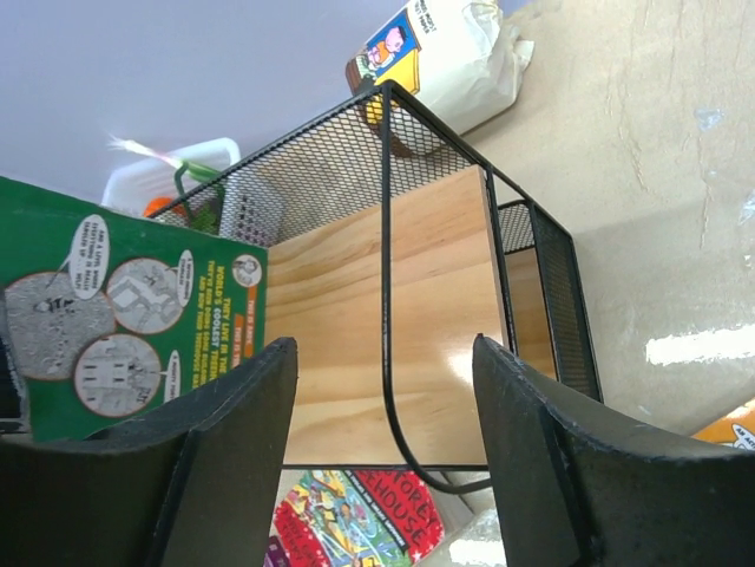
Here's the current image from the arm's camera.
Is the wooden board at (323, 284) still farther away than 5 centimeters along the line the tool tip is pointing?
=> Yep.
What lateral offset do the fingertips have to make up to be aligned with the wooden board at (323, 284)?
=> 3.9 centimeters to the left.
